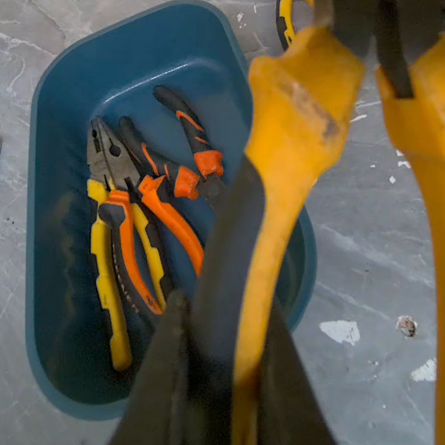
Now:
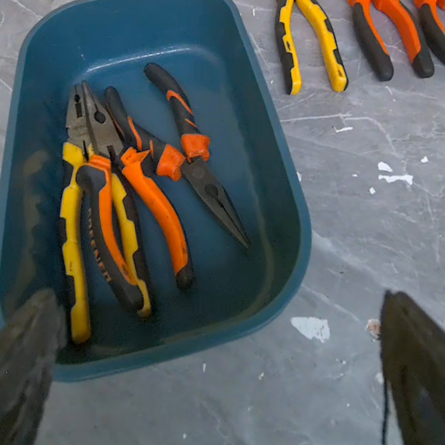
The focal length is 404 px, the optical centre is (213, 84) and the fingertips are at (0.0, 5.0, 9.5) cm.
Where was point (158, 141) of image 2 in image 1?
[172, 164]
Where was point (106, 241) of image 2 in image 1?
[129, 274]
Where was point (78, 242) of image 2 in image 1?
[110, 276]
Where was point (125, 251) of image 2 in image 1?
[152, 278]
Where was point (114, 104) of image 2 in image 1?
[128, 134]
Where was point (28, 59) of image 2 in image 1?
[40, 106]
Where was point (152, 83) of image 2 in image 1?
[162, 105]
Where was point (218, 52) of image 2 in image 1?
[221, 60]
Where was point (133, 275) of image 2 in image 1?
[161, 301]
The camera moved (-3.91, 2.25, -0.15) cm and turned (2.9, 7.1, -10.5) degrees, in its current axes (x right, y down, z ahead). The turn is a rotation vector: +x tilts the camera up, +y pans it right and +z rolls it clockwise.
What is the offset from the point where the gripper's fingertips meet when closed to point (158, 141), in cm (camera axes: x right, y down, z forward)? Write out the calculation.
Match in image 1: (172, 164)
Lens distortion: small
With the camera's turn undone = (172, 164) rotated by (-2.9, -7.1, 10.5) degrees = (104, 174)
Shift in x = 104 − 158 = -54 px
Pixels from centre = 104 − 213 = -109 px
Depth = (focal length × move right − pixels from centre × move ahead) / shift = (404 × (-3.91) − (-109) × (-0.15)) / (-54) = (-1579.64 − 16.35) / (-54) = -1595.99 / (-54) = 29.6 cm
Right of the camera ≈ -4.0 cm
Down from the camera ≈ 4.0 cm
Offset = (right, down, depth) − fingertips = (-4.0, 4.0, 29.6) − (0.0, 5.0, 9.5) = (-4.0, -1.0, 20.1) cm
Would closing now pinch that exact spot? no
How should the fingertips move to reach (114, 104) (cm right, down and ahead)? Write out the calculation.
Match in image 1: (128, 134)
Lens distortion: small
With the camera's turn undone = (128, 134) rotated by (-2.9, -7.1, 10.5) degrees = (63, 135)
Shift in x = 63 − 114 = -51 px
Pixels from centre = 63 − 213 = -150 px
Depth = (focal length × move right − pixels from centre × move ahead) / shift = (404 × (-3.91) − (-150) × (-0.15)) / (-51) = (-1579.64 − 22.5) / (-51) = -1602.14 / (-51) = 31.4 cm
Right of the camera = (x − centre x) × depth / focal length = (114 − 213) × 31.4 / 404 = -7.7 cm
Down from the camera = (y − centre y) × depth / focal length = (104 − 84) × 31.4 / 404 = 1.6 cm
Offset = (right, down, depth) − fingertips = (-7.7, 1.6, 31.4) − (0.0, 5.0, 9.5) = (-7.7, -3.4, 21.9) cm
Would closing now pinch that exact spot? no
